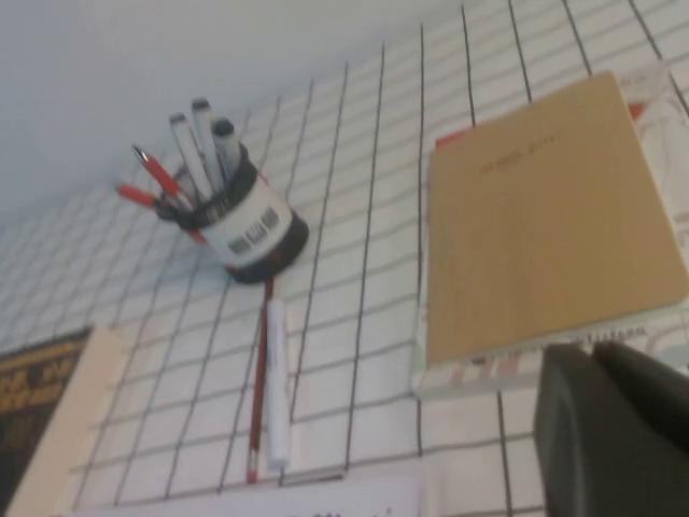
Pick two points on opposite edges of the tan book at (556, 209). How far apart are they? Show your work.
Actual span ≈ 14.1 cm
Endpoints: (429, 242), (654, 184)
Apparent span = √((654 − 429)² + (242 − 184)²) = 232 px
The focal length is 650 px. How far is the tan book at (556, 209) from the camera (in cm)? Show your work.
Distance from the camera = focal length × actual span / apparent span = 650 × 14.1 / 232 = 39.5 cm
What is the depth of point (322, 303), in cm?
50.2
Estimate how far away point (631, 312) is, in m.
0.329
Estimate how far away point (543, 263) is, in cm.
37.7
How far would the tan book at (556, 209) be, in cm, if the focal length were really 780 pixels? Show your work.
Distance from the camera = focal length × actual span / apparent span = 780 × 14.1 / 232 = 47.4 cm
